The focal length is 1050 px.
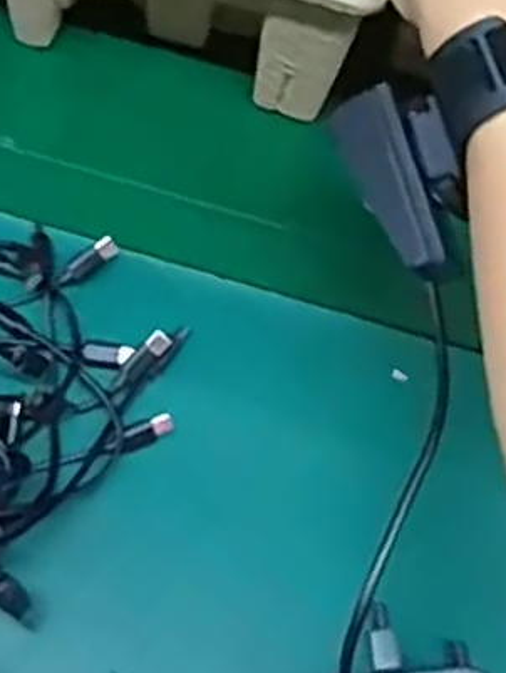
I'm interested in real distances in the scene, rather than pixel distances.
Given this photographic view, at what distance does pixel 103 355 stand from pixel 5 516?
0.08 m

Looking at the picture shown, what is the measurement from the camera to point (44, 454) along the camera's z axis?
42.4 cm

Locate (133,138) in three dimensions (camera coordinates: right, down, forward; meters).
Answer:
(-0.066, -0.109, 0.566)

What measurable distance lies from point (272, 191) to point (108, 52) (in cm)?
11.8

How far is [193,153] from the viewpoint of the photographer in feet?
1.88

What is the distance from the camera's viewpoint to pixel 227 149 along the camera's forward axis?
57.4cm

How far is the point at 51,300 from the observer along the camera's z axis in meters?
0.45

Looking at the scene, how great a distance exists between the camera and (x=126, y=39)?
0.54 metres

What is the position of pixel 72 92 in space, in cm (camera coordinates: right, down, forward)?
(-9.7, -13.1, 55.0)

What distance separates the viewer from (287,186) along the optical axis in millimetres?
577

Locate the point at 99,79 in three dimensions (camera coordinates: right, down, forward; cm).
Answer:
(-8.3, -13.8, 54.9)

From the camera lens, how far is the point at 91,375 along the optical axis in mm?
440

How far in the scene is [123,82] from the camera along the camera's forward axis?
0.55 metres

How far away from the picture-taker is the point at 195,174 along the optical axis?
57.6 cm
